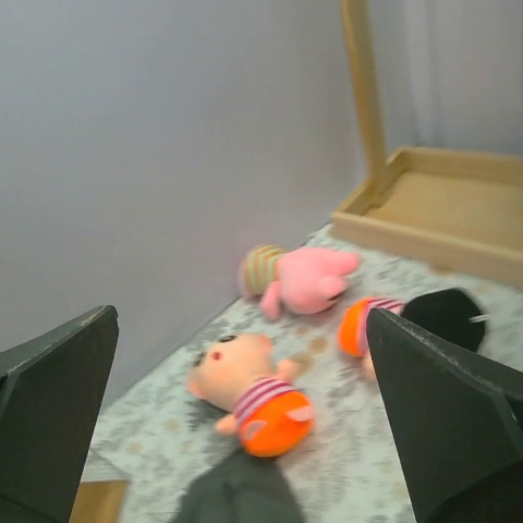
(1) Would the gripper be moving away from the doll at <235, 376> if it shifted to the right? (yes/no)
Solution: Yes
(2) Would the fingertips overshoot the striped shirt at <267, 389> if the gripper advanced 20 cm? (yes/no)
Solution: Yes
(3) Would the green cloth at <245, 489> remain out of reach after the fingertips travel 17 cm straight toward it? (yes/no)
Solution: Yes
